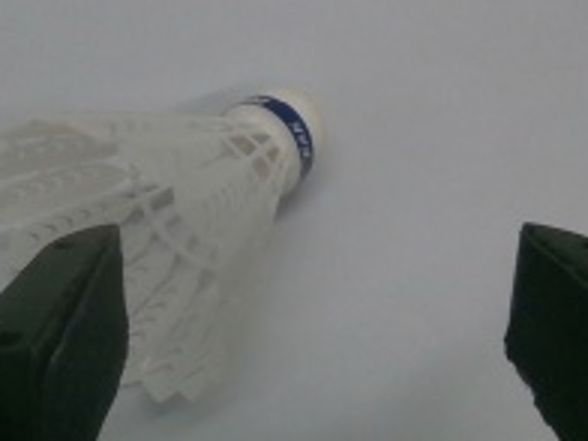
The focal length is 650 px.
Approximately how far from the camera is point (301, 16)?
8.08 inches

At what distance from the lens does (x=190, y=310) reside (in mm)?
157

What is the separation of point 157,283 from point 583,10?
0.198 meters

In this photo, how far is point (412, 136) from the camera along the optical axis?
202 mm

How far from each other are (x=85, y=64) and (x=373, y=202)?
88 millimetres

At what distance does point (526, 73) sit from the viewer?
0.754ft

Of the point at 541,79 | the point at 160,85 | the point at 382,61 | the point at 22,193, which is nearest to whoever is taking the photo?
the point at 22,193

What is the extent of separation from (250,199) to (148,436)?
0.059 meters

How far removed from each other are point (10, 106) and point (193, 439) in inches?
3.71

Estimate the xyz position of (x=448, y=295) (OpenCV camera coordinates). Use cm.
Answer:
(4.3, 2.1, 18.4)

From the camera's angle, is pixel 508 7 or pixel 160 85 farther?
pixel 508 7

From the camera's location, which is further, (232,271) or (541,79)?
(541,79)

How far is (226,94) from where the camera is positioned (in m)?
0.185

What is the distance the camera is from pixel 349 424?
16.0cm

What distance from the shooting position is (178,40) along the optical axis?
0.186 metres

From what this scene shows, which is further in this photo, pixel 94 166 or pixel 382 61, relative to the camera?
pixel 382 61

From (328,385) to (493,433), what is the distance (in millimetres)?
47

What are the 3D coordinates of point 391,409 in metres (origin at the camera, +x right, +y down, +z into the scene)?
(0.024, 0.048, 0.165)

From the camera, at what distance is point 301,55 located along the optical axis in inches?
7.84

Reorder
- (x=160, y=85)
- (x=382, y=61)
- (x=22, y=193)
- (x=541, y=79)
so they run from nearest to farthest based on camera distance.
(x=22, y=193) → (x=160, y=85) → (x=382, y=61) → (x=541, y=79)

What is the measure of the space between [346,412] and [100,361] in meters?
0.089

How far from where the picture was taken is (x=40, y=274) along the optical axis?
3.22 inches

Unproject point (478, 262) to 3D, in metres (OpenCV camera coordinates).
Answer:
(0.053, 0.012, 0.192)
